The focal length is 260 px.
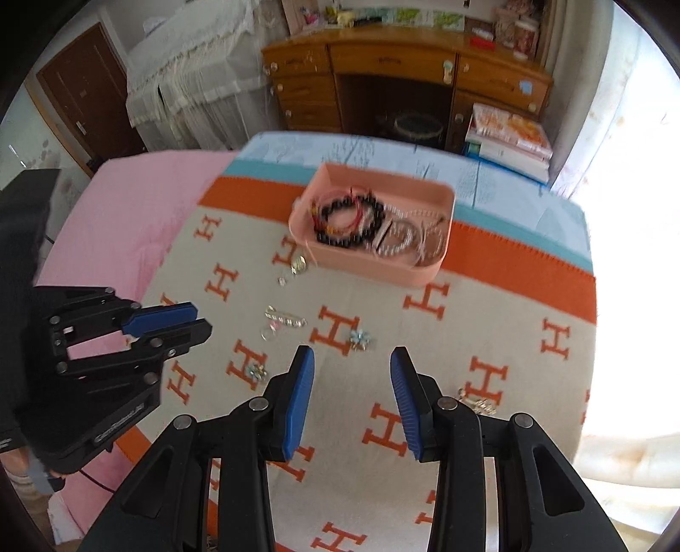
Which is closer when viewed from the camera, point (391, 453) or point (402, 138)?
point (391, 453)

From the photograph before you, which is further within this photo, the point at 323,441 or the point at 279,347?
the point at 279,347

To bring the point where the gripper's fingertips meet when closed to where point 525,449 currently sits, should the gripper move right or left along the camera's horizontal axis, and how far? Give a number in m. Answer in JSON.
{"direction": "right", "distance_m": 0.049}

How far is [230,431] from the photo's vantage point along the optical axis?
65 mm

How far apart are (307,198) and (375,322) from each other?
180 millimetres

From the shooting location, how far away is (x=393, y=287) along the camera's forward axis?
0.311m

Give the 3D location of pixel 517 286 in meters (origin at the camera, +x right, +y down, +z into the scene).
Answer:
(0.214, -0.008, 0.289)

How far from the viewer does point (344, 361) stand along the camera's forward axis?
0.933 ft

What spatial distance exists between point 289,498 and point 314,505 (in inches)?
1.22

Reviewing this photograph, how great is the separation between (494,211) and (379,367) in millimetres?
281

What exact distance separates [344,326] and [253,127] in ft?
4.523

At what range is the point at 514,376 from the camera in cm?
24.9

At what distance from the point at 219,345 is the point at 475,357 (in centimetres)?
31.8

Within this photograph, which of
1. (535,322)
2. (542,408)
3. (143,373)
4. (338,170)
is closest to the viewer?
(143,373)

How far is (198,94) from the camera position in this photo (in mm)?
958

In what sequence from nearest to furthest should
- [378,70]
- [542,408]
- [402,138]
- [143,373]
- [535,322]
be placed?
[143,373] < [542,408] < [535,322] < [378,70] < [402,138]

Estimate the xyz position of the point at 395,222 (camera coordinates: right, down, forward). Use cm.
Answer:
(5.9, -9.5, 34.2)

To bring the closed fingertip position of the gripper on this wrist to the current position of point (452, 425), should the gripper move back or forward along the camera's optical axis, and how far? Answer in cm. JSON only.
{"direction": "back", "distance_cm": 6.2}

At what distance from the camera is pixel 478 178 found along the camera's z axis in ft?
1.198

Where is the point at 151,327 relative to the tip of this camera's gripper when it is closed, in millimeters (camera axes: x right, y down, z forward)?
(-137, -13, 9)

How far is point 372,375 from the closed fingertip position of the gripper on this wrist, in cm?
15.7

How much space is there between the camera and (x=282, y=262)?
34.5cm

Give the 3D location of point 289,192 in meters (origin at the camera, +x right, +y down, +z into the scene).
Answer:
(-0.101, -0.163, 0.395)

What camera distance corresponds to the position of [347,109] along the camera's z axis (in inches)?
40.99

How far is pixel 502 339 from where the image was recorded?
268 millimetres

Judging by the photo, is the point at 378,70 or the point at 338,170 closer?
the point at 338,170

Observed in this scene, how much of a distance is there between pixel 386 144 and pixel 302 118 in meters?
1.009
